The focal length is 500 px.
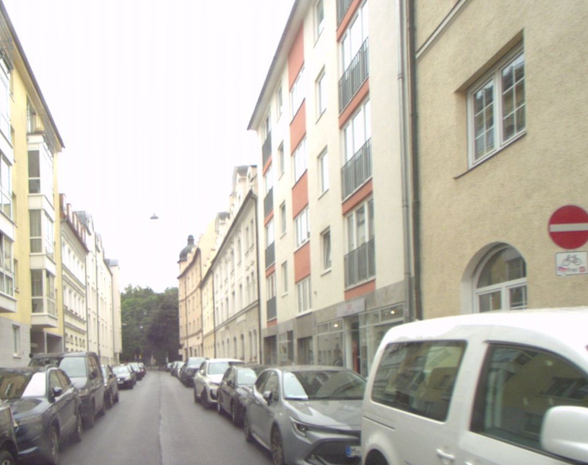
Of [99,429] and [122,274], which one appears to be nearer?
[99,429]

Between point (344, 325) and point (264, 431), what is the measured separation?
372 inches

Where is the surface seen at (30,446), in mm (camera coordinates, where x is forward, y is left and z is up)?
(5793, 3525, -2784)

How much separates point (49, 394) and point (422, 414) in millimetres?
6061

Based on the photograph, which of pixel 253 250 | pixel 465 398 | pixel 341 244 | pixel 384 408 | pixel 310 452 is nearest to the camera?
pixel 465 398

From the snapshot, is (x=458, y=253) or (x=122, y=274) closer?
(x=458, y=253)

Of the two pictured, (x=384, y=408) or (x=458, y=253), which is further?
(x=458, y=253)

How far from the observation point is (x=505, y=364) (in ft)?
10.2

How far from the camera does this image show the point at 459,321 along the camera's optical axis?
10810 millimetres

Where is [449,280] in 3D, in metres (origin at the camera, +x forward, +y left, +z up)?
(11.30, -2.93, -1.04)

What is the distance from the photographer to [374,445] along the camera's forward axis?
13.9 ft

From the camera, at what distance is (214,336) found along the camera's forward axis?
51.3 meters

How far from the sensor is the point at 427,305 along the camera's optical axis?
11962 millimetres

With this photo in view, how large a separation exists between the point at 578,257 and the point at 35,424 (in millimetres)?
7534

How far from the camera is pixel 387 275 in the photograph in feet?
45.7

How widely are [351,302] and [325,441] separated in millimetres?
10175

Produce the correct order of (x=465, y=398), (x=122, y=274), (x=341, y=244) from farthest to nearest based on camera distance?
(x=122, y=274)
(x=341, y=244)
(x=465, y=398)

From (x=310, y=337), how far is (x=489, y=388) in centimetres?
1699

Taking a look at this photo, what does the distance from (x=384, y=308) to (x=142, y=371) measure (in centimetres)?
3383

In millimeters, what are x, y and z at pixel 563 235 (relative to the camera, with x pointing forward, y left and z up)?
(7743, -3240, -172)

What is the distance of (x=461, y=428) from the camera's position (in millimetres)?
3140

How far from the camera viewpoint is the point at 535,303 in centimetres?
898

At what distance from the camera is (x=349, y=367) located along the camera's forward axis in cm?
1640
